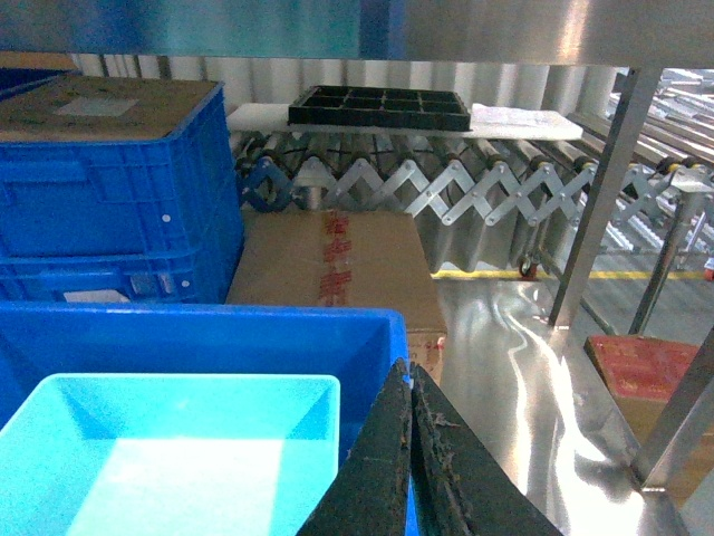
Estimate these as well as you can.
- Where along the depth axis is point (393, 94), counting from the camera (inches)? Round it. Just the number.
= 53
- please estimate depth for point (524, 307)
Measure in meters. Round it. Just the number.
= 1.06
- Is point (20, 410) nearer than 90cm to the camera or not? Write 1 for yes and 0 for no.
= 1
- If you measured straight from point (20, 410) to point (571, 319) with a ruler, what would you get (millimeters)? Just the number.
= 968
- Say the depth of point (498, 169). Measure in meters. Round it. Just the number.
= 1.06
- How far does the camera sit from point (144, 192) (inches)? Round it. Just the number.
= 23
